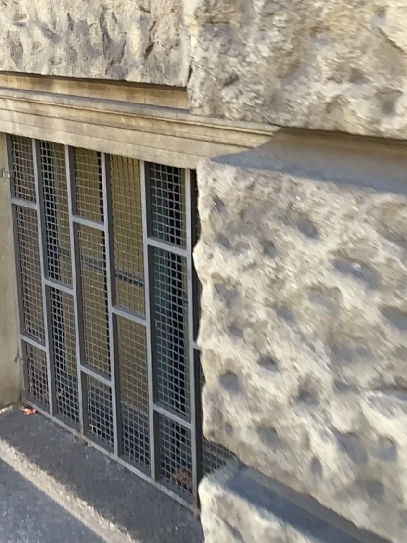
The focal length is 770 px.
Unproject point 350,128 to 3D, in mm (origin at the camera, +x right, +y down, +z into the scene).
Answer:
(167, -161, 855)

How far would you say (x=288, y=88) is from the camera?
3.03 ft

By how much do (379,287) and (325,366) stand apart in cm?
15

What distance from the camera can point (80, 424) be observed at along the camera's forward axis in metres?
2.57

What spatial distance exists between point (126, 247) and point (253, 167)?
1.21 meters

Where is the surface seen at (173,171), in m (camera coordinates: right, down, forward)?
(-0.08, -0.26, 2.01)

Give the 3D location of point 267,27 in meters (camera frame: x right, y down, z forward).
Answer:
(0.08, -0.30, 0.92)

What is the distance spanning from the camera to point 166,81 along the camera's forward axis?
158 cm

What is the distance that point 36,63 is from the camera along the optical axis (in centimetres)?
191

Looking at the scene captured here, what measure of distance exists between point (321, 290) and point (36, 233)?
1711 millimetres

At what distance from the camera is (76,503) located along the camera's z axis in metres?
2.32

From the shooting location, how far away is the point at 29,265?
2591mm

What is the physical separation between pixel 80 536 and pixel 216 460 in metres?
0.48

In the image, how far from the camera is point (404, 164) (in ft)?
2.91

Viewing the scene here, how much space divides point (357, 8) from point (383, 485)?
0.57 metres

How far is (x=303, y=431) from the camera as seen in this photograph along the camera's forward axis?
104 cm

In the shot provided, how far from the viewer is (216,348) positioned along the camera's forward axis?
1145mm
